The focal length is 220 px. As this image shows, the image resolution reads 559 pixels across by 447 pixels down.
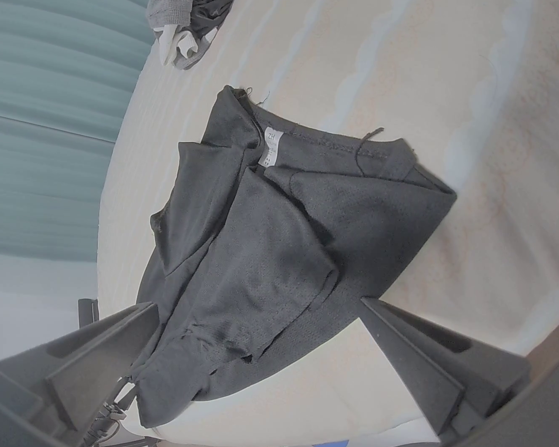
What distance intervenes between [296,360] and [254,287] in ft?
0.184

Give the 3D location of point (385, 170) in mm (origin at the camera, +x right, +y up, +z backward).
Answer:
(55, 25, -105)

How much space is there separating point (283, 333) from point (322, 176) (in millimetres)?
100

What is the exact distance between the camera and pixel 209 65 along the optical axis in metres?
0.260

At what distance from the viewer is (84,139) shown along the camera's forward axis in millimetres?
1156

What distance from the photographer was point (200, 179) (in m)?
0.210

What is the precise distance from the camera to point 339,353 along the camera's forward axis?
0.384 ft

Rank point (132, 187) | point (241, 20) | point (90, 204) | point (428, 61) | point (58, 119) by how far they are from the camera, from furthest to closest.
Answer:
point (90, 204)
point (58, 119)
point (132, 187)
point (241, 20)
point (428, 61)

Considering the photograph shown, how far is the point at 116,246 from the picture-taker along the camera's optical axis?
57.7 centimetres

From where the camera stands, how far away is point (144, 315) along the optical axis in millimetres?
79

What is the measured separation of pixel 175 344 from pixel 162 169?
10.62 inches

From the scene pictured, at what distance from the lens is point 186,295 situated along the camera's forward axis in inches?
9.09

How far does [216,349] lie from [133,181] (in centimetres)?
51.8

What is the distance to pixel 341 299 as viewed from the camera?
11.4 centimetres

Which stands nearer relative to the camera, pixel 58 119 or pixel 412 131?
pixel 412 131

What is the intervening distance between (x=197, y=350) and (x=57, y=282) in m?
2.720

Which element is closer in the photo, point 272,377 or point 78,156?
point 272,377

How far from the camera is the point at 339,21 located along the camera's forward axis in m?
0.123

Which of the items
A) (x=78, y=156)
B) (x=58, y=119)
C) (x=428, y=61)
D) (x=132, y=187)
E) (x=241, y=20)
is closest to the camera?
(x=428, y=61)

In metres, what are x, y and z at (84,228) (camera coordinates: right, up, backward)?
(-1.928, -0.108, -1.687)

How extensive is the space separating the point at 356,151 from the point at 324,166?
0.072 ft

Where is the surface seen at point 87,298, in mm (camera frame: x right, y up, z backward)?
(-2043, -896, -1796)
